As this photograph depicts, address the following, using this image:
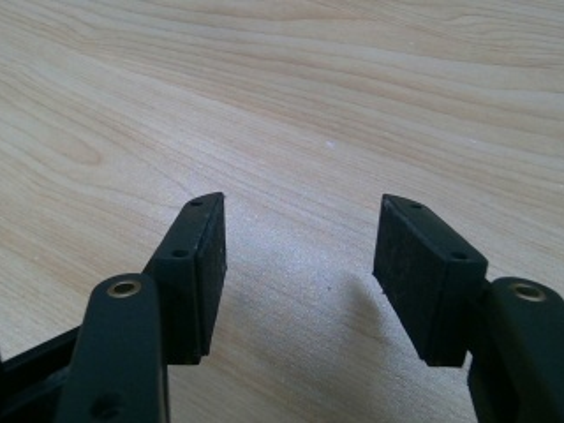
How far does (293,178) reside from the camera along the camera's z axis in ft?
0.457

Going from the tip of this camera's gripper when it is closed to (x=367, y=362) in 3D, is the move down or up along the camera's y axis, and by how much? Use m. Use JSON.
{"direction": "down", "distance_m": 0.035}

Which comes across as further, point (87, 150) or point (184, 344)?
point (87, 150)

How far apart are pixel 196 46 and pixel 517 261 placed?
159mm

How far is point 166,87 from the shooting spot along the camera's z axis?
0.164 metres

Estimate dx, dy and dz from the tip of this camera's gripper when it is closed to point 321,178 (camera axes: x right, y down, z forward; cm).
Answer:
(0.9, -1.8, 2.7)

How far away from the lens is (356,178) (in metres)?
0.140

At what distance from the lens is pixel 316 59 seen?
17.5 centimetres

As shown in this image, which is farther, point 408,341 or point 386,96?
point 386,96

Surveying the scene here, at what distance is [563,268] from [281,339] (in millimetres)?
92

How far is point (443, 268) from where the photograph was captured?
0.232ft

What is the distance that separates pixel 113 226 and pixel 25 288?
0.032 m

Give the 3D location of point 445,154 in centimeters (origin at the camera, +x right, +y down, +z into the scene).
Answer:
(6.2, -2.2, 14.6)

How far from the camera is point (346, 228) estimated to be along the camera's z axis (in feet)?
0.423

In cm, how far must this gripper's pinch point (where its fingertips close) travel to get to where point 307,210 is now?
2.1

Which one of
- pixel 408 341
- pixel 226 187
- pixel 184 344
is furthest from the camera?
pixel 226 187

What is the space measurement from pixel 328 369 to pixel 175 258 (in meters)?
0.059

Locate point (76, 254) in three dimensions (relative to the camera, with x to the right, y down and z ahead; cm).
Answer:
(-6.6, 1.4, 12.2)

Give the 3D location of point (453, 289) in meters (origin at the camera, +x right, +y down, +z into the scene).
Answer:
(0.032, 0.015, 0.072)

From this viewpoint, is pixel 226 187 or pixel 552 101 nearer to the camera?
pixel 226 187

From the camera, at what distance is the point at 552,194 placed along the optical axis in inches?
5.41

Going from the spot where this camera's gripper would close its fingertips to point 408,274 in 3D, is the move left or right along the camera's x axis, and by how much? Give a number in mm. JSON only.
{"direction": "right", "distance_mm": 22}

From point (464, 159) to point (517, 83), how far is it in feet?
0.179

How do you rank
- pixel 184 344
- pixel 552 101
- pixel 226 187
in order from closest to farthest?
pixel 184 344
pixel 226 187
pixel 552 101

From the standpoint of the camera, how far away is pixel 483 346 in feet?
0.224

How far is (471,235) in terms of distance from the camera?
12.8 cm

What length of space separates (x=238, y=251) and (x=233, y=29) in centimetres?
12.1
